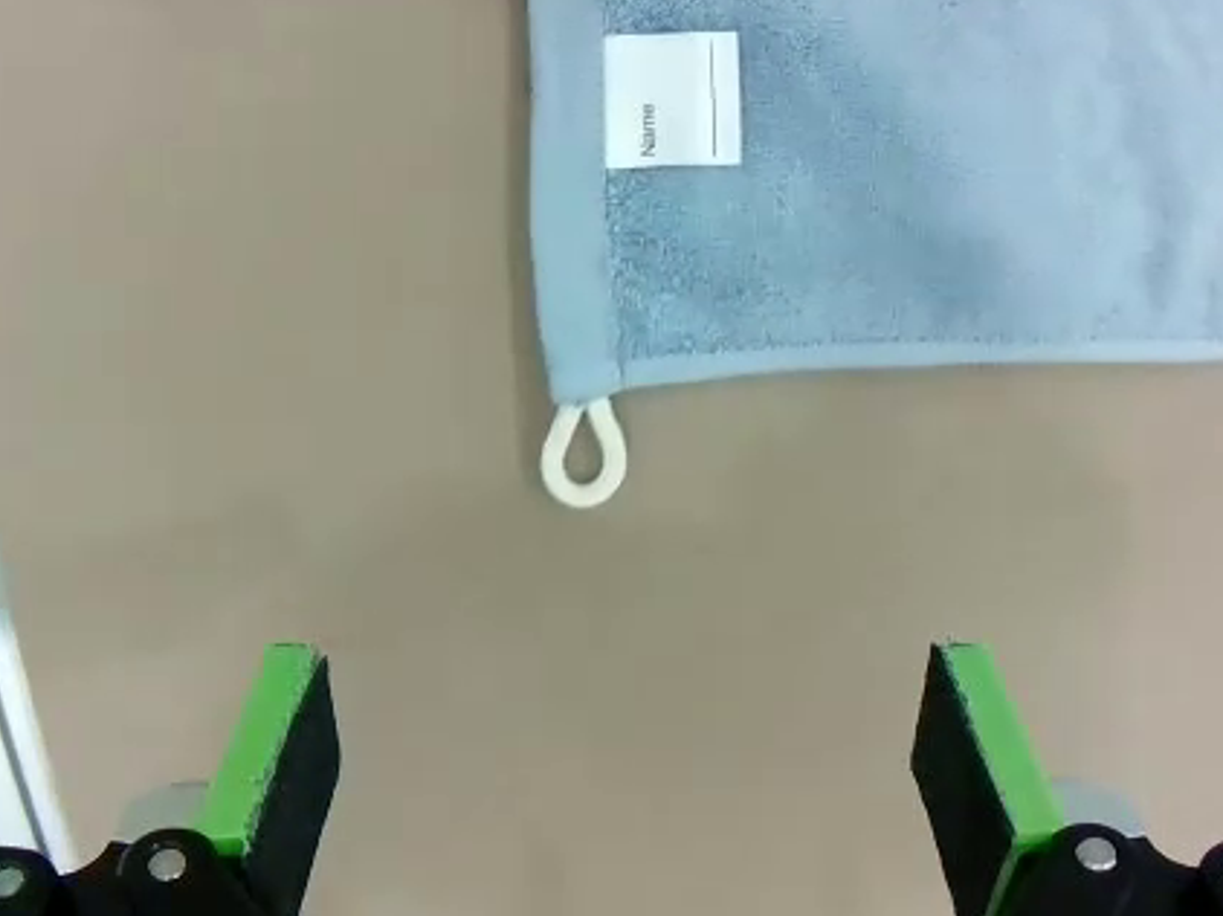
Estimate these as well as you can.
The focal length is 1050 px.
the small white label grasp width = 3.3cm.
